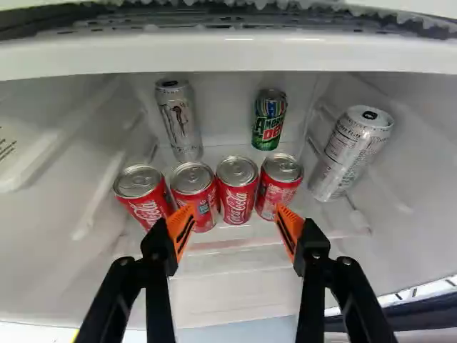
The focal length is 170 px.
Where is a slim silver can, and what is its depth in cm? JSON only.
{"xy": [180, 121], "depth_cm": 29.9}
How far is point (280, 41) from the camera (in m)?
0.083
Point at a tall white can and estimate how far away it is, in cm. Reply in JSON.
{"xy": [351, 153], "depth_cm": 22.8}
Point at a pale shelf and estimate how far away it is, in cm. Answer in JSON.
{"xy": [260, 241], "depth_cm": 26.6}
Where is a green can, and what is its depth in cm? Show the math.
Pixel: (270, 120)
Edge pixels: (254, 117), (283, 121)
Size in the image = sqrt((283 - 254)^2 + (121 - 117)^2) = 29 px
True size ≈ 6.0 cm
Depth = focal length * true size / size in the image = 170 * 6.0 / 29 = 35.2 cm
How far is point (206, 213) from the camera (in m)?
0.234
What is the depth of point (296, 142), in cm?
45.2
